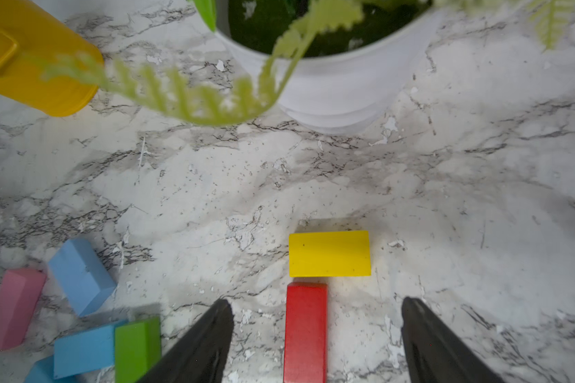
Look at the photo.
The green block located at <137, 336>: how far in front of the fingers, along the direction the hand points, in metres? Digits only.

0.049

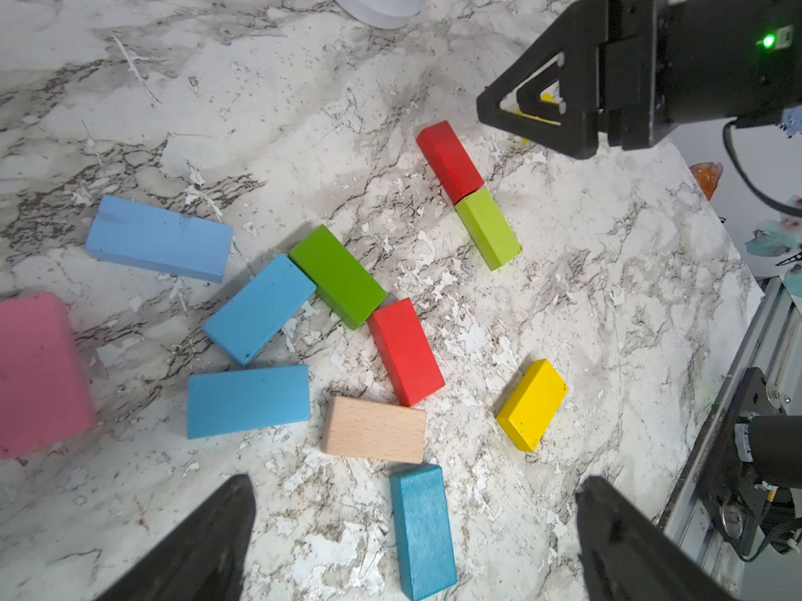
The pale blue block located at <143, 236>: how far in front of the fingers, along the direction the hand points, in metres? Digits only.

0.115

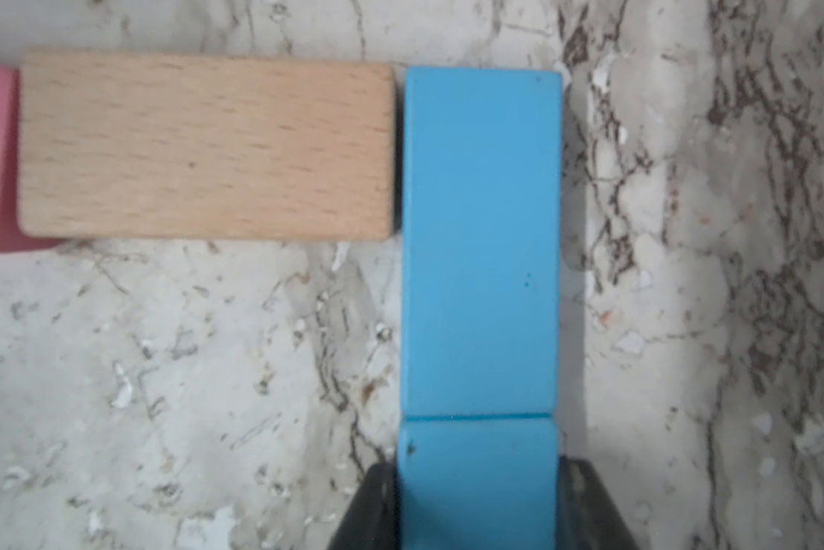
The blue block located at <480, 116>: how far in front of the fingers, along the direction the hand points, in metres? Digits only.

0.023

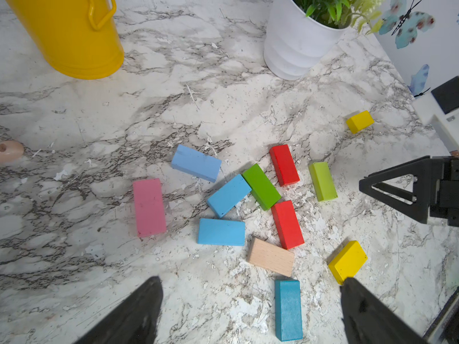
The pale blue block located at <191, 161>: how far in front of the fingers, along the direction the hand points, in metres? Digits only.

0.171

